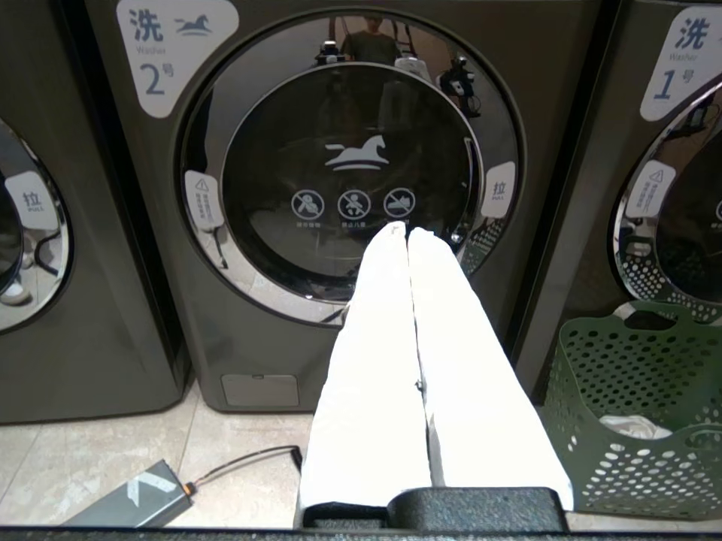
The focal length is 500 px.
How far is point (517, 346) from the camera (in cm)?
108.6
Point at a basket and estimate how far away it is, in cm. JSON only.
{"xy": [690, 376], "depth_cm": 101.7}
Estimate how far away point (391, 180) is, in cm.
78.2
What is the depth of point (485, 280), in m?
0.93
